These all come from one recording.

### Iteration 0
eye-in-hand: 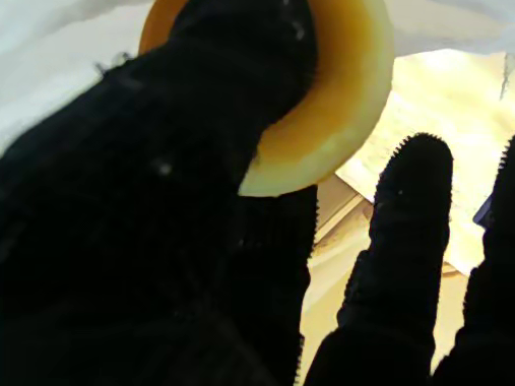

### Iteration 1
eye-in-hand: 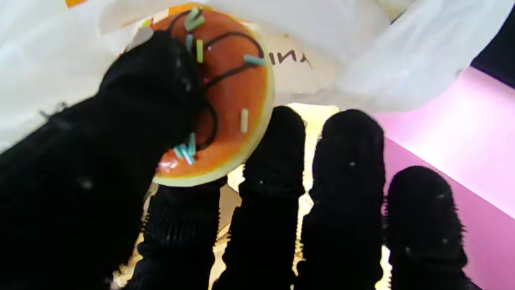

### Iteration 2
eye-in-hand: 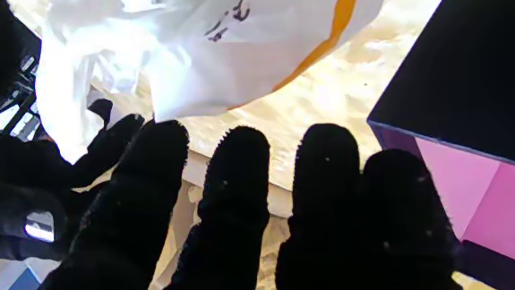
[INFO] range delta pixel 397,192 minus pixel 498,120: -3 cm.
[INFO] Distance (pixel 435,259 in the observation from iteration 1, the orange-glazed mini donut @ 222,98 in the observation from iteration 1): 8 cm.
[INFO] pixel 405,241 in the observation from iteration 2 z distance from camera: 12 cm.
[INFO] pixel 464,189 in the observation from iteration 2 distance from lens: 26 cm.
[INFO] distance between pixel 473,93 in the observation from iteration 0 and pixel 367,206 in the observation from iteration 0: 23 cm.
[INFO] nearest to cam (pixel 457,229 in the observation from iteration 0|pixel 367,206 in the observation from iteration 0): Pixel 457,229 in the observation from iteration 0.
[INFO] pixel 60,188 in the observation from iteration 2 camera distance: 27 cm.
